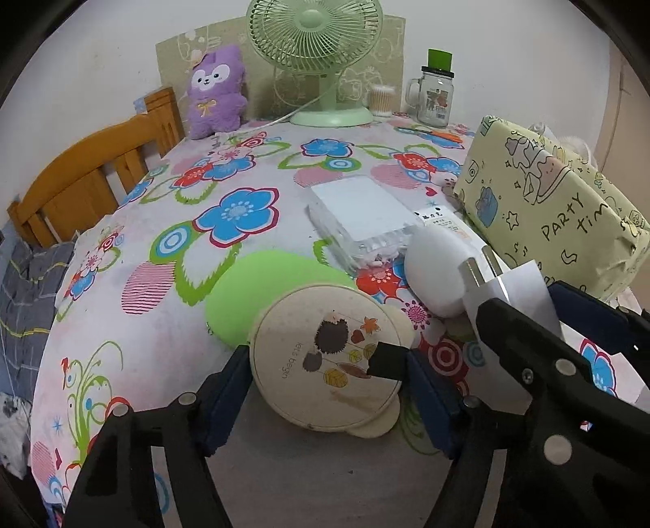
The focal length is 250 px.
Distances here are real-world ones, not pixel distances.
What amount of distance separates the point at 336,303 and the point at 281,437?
7.2cm

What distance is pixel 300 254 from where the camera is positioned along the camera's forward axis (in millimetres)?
178

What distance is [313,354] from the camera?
0.359 ft

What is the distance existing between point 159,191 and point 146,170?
0.40 m

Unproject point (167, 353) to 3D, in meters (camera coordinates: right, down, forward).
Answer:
(-0.099, 0.043, 0.127)

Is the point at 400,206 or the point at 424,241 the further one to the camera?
the point at 400,206

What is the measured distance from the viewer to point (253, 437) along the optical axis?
100 mm

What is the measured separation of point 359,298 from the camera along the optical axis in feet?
0.42

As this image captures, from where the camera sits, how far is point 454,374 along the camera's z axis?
11.8 cm

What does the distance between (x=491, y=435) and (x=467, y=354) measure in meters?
0.08

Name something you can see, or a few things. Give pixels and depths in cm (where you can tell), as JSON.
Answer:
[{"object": "green pouch", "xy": [260, 293], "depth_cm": 14.7}, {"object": "clear plastic case", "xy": [362, 219]}, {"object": "round cream tin", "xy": [325, 357], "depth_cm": 11.0}]

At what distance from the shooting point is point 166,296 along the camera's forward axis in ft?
0.51

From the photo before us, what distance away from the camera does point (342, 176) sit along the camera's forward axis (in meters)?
0.25

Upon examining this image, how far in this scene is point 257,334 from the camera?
0.366 ft

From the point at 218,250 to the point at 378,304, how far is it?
130mm

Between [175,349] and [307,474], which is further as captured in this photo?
[175,349]

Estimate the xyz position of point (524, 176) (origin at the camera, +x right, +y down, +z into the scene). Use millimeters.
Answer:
(135, -73, 119)

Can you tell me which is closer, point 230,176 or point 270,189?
point 270,189
